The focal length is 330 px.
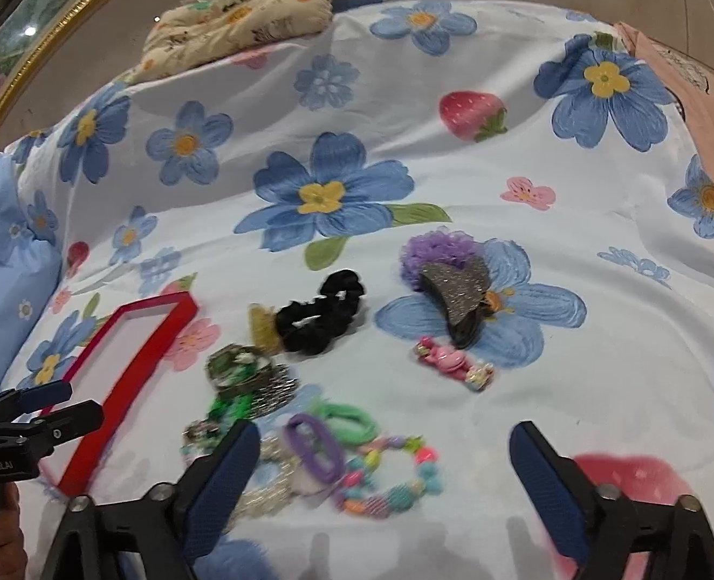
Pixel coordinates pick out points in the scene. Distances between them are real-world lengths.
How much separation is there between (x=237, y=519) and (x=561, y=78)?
696 mm

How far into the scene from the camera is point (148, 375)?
0.31 m

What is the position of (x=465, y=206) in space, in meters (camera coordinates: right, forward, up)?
(0.140, 0.413, 0.113)

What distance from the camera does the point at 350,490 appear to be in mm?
166

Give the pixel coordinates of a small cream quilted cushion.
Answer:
(239, 20)

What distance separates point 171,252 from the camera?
0.52 metres

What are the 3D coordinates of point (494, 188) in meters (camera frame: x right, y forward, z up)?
(0.195, 0.439, 0.152)

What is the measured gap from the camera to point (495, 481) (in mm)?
151

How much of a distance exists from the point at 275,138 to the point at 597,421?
0.59 meters

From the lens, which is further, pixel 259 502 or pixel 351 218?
pixel 351 218

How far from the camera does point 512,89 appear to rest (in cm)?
43.3

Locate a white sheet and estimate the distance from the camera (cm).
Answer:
[565,262], 29.1 cm

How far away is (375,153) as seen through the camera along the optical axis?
1.724 ft

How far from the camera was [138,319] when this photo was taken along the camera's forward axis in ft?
1.40

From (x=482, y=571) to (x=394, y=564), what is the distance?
4.4cm

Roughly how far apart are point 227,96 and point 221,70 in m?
0.06

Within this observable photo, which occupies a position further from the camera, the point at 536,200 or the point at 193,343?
the point at 536,200

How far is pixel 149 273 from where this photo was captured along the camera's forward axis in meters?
0.52

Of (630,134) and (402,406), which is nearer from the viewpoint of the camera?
(402,406)
